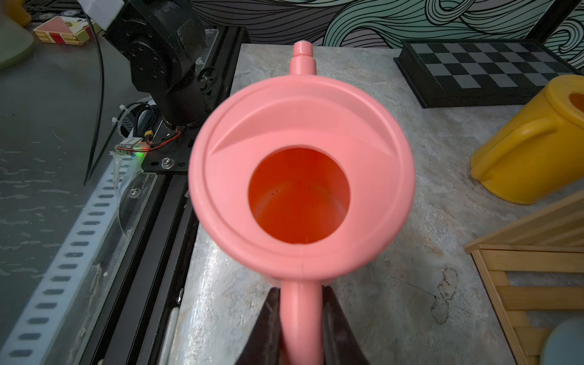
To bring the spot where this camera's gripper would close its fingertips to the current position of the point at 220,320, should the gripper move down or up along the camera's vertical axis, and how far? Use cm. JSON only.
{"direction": "down", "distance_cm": 7.6}

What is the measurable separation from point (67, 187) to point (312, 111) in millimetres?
346

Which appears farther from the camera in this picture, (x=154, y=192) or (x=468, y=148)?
(x=468, y=148)

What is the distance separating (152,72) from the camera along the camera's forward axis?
0.230 meters

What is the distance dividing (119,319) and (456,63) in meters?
0.598

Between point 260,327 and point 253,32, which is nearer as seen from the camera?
point 260,327

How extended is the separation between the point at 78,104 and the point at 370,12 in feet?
1.978

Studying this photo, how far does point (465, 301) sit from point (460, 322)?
2.1 cm

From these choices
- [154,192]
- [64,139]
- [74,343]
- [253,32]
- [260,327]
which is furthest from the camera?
[253,32]

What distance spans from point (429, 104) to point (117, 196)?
19.04 inches

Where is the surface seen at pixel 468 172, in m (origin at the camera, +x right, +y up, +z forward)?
(0.243, 0.011, 0.291)

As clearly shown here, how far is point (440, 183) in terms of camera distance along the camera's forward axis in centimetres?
28.0

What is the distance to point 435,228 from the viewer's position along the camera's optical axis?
24.8 cm

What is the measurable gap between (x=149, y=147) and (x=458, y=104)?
1.638 ft

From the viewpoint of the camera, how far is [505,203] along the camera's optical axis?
26.7 cm

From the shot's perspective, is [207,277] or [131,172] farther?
[131,172]

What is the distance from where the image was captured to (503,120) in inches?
13.61

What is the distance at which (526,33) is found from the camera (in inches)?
20.05

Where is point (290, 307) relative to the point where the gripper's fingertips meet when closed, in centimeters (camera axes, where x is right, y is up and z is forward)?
(-0.3, 0.9, -2.4)

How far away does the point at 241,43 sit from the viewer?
455 mm

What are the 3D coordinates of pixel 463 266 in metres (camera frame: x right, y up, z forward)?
(0.184, -0.089, 0.227)

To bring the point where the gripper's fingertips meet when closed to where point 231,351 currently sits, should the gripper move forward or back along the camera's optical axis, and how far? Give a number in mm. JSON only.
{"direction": "forward", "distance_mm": 91}

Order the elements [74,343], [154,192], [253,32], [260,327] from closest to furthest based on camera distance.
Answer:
1. [260,327]
2. [74,343]
3. [154,192]
4. [253,32]

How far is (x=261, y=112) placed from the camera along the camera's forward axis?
9.2 cm

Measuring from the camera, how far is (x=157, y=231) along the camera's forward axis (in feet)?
0.780

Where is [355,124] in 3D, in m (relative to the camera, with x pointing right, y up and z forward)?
(0.027, 0.024, 0.094)

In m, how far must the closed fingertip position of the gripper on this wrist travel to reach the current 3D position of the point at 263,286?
0.135
